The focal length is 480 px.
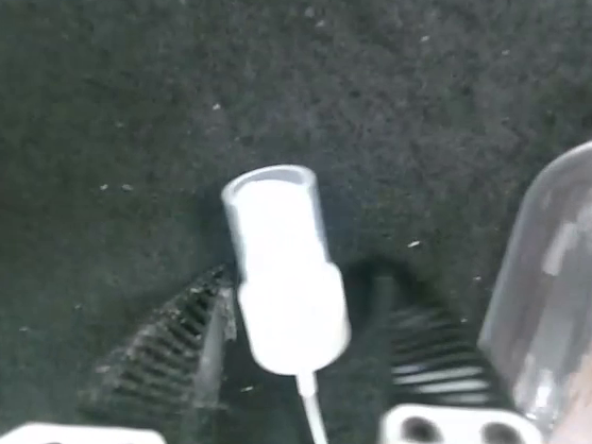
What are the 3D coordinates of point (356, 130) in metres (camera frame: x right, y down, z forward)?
(0.013, -0.020, 0.105)

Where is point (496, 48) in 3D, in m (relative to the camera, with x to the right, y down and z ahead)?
(0.043, -0.037, 0.103)

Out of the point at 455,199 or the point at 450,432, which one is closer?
the point at 450,432

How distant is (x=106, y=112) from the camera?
98mm

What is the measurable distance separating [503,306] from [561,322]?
0.056 feet

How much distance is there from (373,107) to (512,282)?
2.28 inches

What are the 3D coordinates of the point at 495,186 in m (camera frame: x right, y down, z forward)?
(0.047, -0.008, 0.114)

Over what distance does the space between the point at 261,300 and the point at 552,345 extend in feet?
0.266

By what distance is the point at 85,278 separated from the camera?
111 mm

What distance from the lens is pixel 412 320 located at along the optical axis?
3.91 inches

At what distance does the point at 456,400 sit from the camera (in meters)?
0.084

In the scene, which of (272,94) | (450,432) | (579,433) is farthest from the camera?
(579,433)

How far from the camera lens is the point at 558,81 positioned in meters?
0.106

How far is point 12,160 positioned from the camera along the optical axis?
3.92 inches

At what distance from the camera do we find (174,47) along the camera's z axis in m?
0.095

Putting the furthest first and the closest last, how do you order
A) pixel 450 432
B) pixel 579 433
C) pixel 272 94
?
1. pixel 579 433
2. pixel 272 94
3. pixel 450 432

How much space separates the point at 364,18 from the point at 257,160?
36mm

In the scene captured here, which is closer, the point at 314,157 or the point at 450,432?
the point at 450,432

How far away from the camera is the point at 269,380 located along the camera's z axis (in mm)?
128

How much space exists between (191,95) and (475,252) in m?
0.077

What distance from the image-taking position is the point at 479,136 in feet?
0.357

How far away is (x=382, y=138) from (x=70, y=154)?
6.7 centimetres
